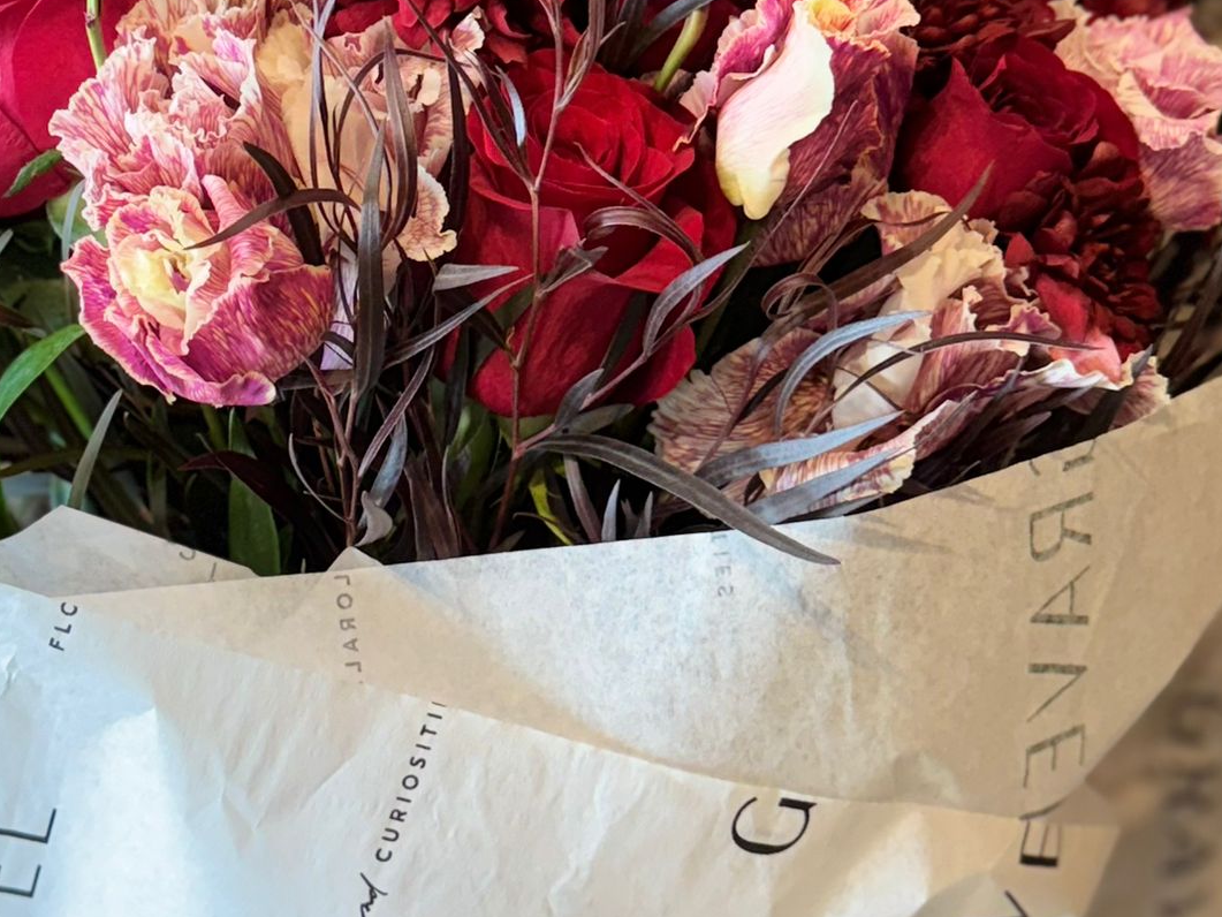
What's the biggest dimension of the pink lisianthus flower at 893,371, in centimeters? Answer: 8.3 centimeters
